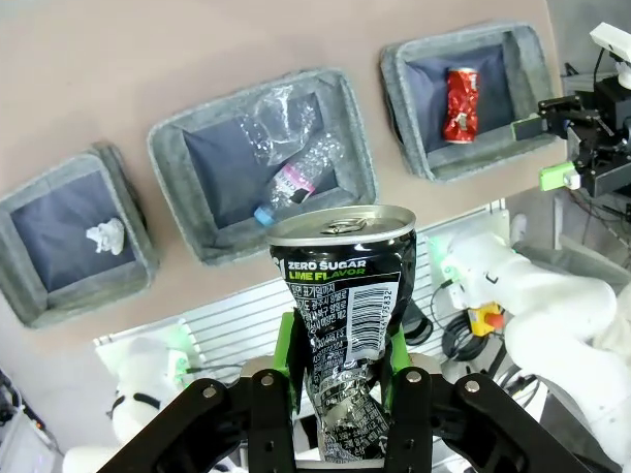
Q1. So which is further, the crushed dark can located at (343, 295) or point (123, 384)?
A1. point (123, 384)

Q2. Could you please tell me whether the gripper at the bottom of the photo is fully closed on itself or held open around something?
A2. Held open around something

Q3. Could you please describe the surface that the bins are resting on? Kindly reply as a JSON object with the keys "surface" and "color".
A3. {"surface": "tabletop", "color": "beige"}

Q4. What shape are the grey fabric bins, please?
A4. Rectangular

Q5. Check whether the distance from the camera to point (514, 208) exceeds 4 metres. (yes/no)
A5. no

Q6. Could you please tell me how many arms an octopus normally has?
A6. Eight arms

